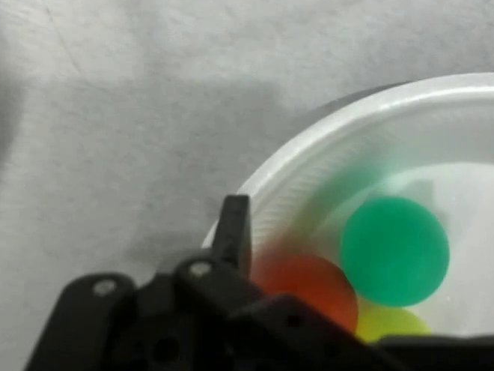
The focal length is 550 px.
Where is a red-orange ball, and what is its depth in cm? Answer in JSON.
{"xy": [302, 275], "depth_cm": 19.6}
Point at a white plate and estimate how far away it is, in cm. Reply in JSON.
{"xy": [468, 142], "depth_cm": 20.5}
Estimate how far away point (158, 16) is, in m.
0.204
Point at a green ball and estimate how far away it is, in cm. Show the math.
Pixel: (395, 251)
Edges: (394, 197), (394, 306)
Size in the image = 306 − 197 = 109 px
Real size ≈ 3.9 cm
Distance from the camera = focal length × real size / size in the image = 550 × 3.9 / 109 = 19.7 cm
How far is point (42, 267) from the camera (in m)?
0.227
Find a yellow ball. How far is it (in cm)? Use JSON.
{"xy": [382, 320], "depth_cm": 21.1}
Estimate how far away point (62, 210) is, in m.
0.221
